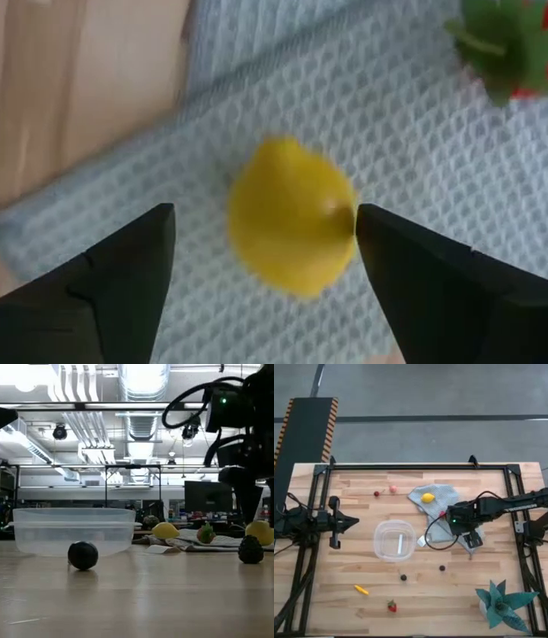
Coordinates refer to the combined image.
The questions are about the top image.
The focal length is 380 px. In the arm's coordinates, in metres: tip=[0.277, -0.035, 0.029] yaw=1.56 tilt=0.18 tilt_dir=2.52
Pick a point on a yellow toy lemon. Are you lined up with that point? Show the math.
Yellow toy lemon: pixel (291, 217)
Spot straight below the gripper: (268, 205)
Error right in the picture ≈ 0.007 m
Error up in the picture ≈ -0.003 m
Picture right, in the arm's axes = (cos(yaw), sin(yaw)) = (cos(1.56), sin(1.56)) = (0.011, 1.000)
Picture up, in the arm's axes = (-sin(yaw), cos(yaw)) = (-1.000, 0.011)
Move = error right × picture right + error up × picture up = 0.007 × (0.011, 1.000) + (-0.003) × (-1.000, 0.011) = (0.003, 0.007) m
Target = tip + move = (0.277, -0.035) + (0.003, 0.007) = (0.280, -0.028) m
Length of the move = √(0.003² + 0.007²) = 0.008 m
Lined up (within 0.02 m)? 0.008 < 0.02, so yes
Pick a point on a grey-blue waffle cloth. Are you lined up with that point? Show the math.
Grey-blue waffle cloth: pixel (427, 146)
Spot straight below the gripper: (268, 205)
Error right in the picture ≈ 0.077 m
Error up in the picture ≈ 0.012 m
Picture right, in the arm's axes = (cos(yaw), sin(yaw)) = (cos(1.56), sin(1.56)) = (0.011, 1.000)
Picture up, in the arm's axes = (-sin(yaw), cos(yaw)) = (-1.000, 0.011)
Move = error right × picture right + error up × picture up = 0.077 × (0.011, 1.000) + 0.012 × (-1.000, 0.011) = (-0.011, 0.077) m
Target = tip + move = (0.277, -0.035) + (-0.011, 0.077) = (0.266, 0.042) m
Length of the move = √((-0.011)² + 0.077²) = 0.078 m
Lined up (within 0.02 m)? 0.078 ≥ 0.02, so no
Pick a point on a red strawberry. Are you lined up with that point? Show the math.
Red strawberry: pixel (516, 34)
Spot straight below the gripper: (268, 205)
Error right in the picture ≈ 0.088 m
Error up in the picture ≈ 0.056 m
Picture right, in the arm's axes = (cos(yaw), sin(yaw)) = (cos(1.56), sin(1.56)) = (0.011, 1.000)
Picture up, in the arm's axes = (-sin(yaw), cos(yaw)) = (-1.000, 0.011)
Move = error right × picture right + error up × picture up = 0.088 × (0.011, 1.000) + 0.056 × (-1.000, 0.011) = (-0.055, 0.089) m
Target = tip + move = (0.277, -0.035) + (-0.055, 0.089) = (0.222, 0.054) m
Length of the move = √((-0.055)² + 0.089²) = 0.105 m
Lined up (within 0.02 m)? 0.105 ≥ 0.02, so no
